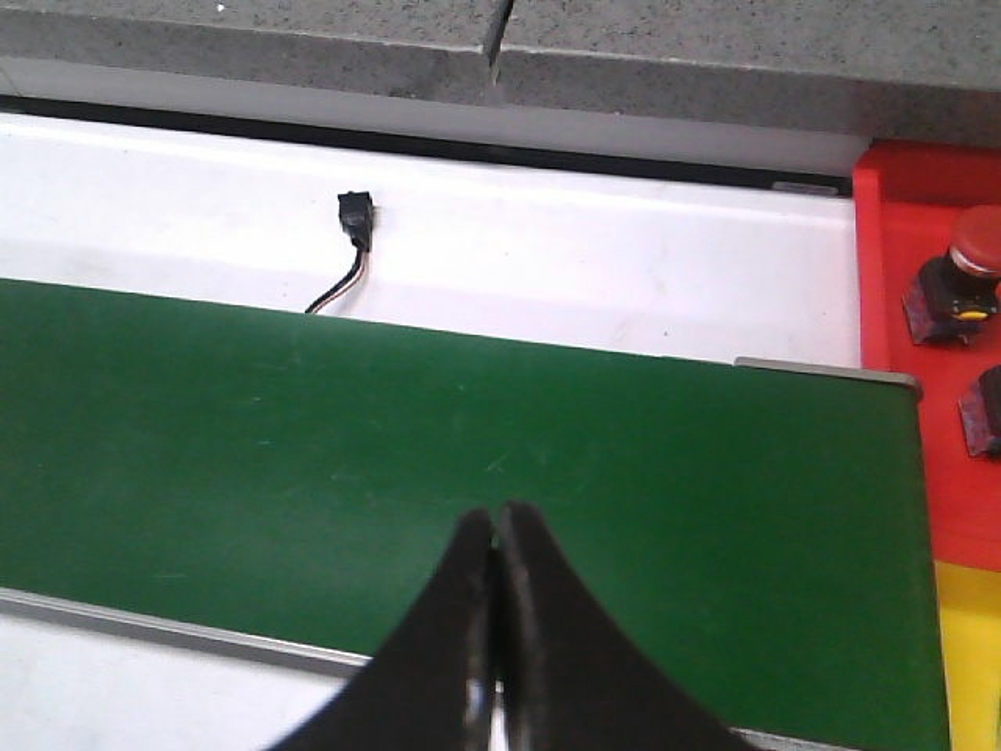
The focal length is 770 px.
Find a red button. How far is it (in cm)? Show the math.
Pixel: (978, 226)
Opposite edges: (976, 207), (976, 265)
Size in pixels = 265 - 207 = 58 px
True size: about 2.9 cm
Distance = focal length * true size / size in pixels = 770 * 2.9 / 58 = 38.5 cm
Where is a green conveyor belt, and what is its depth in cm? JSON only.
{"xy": [266, 473], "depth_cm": 33.2}
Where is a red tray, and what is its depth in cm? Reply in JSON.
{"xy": [912, 186], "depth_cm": 45.5}
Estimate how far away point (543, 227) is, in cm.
48.0
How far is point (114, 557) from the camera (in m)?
0.318
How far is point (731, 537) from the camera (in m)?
0.305
